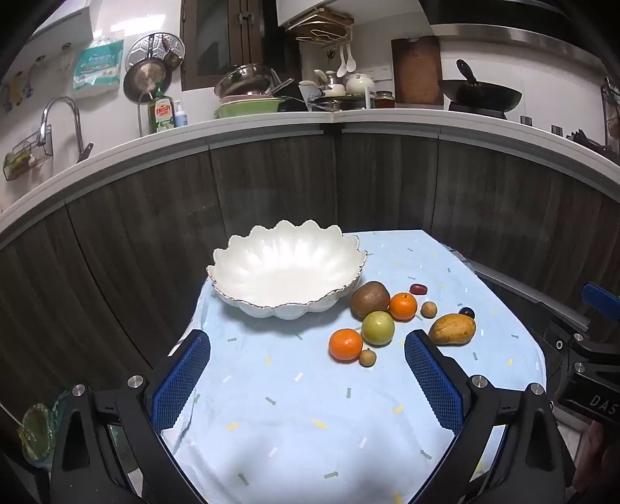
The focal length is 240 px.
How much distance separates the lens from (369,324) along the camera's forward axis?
0.312 metres

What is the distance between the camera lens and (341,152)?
2.500ft

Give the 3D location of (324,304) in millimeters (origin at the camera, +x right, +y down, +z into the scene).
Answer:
(25, 58, 339)

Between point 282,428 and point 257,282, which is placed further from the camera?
point 257,282

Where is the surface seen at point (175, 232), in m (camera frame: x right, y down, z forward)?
(-0.341, -0.083, 0.548)

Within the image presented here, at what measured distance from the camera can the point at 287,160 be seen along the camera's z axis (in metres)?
0.684

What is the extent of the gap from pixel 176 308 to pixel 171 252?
176 mm

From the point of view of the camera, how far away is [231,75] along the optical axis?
724 millimetres

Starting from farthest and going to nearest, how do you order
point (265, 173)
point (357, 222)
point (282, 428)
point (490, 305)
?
point (357, 222), point (265, 173), point (490, 305), point (282, 428)

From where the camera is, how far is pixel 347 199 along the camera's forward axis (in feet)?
2.766

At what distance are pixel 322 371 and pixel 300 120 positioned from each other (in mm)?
672

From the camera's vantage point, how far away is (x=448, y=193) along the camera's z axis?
53.7cm

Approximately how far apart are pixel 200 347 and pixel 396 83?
136.3 centimetres

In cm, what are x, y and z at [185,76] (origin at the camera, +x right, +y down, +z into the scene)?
(-58.7, -89.8, 76.4)

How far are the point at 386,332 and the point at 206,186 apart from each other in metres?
0.538

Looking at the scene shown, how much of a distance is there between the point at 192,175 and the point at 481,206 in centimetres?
73.6

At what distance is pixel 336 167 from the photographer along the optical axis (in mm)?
815

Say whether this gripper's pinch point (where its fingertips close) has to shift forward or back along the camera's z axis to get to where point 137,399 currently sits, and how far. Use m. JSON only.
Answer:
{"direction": "back", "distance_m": 0.079}

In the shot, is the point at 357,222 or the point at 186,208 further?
the point at 357,222

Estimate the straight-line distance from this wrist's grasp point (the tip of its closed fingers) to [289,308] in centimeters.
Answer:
18.5

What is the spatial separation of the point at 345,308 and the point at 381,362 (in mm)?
123

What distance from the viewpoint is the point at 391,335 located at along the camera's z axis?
0.309 metres

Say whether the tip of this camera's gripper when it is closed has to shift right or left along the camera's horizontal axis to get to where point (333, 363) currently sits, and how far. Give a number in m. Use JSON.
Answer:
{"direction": "right", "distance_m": 0.035}

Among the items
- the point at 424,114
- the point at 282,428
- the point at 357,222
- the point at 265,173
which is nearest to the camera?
the point at 282,428

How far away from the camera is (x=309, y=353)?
0.319m

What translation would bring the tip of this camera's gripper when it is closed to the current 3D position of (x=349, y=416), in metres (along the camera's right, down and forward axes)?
(0.048, 0.139, 0.098)

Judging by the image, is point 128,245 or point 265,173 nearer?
point 128,245
